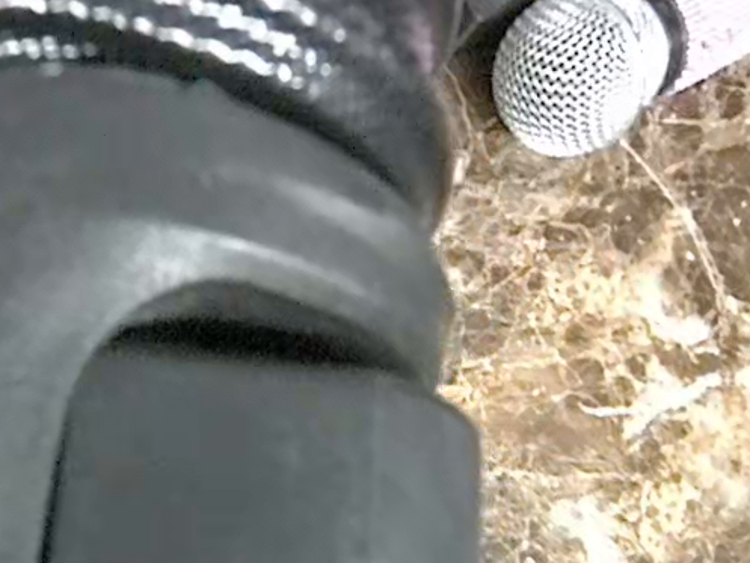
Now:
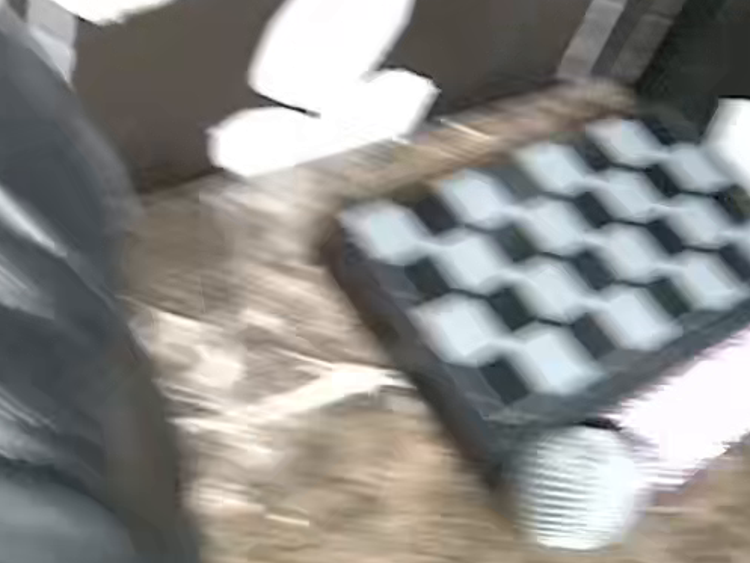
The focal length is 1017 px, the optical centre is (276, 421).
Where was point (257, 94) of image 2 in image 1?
out of view
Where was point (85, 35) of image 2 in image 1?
out of view
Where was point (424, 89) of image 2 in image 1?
out of view
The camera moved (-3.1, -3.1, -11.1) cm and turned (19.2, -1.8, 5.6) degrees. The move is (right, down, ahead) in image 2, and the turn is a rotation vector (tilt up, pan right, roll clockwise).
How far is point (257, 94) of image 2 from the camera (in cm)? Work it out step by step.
In image 1: out of view, so can't triangulate
Depth by eye ~ 53.5 cm
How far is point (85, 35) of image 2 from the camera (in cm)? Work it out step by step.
In image 1: out of view, so can't triangulate
Depth by eye ~ 45.2 cm
